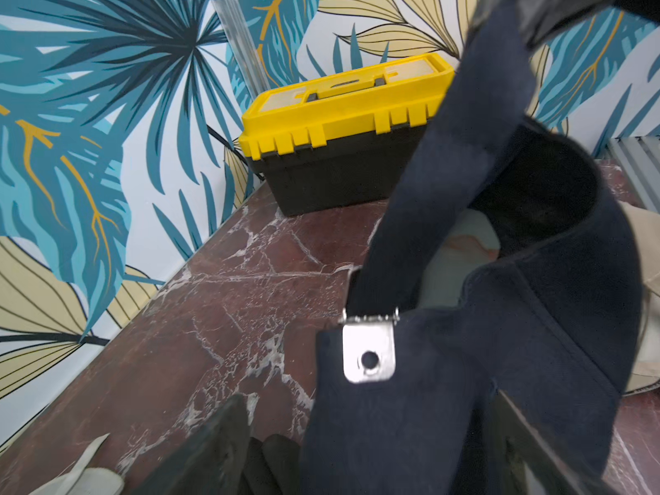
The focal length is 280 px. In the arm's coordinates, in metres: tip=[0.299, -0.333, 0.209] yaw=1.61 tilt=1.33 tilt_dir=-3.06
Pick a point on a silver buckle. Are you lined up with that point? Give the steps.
Silver buckle: at (369, 351)
Going straight down, the gripper lands at: (369, 403)
Error right in the image ≈ 0.005 m
Error up in the image ≈ 0.004 m
Image right, in the arm's axes = (cos(yaw), sin(yaw)) = (cos(1.61), sin(1.61)) = (-0.039, 0.999)
Image up, in the arm's axes = (-sin(yaw), cos(yaw)) = (-0.999, -0.039)
Move = error right * image right + error up * image up = 0.005 * (-0.039, 0.999) + 0.004 * (-0.999, -0.039) = (-0.004, 0.005) m
New position = tip + move = (0.299, -0.333) + (-0.004, 0.005) = (0.295, -0.328) m
Length of the move = sqrt((-0.004)^2 + 0.005^2) = 0.006 m
Lined up (within 0.02 m)? 0.006 < 0.02, so yes
